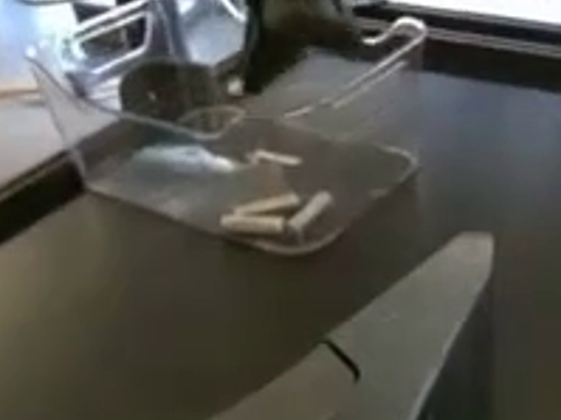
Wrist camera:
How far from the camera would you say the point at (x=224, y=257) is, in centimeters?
63.3
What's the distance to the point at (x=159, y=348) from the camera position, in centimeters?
56.4
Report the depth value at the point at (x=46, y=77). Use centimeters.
69.4
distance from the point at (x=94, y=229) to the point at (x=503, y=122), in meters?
0.319
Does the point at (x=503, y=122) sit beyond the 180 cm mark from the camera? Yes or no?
no
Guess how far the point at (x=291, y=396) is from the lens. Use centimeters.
7.0
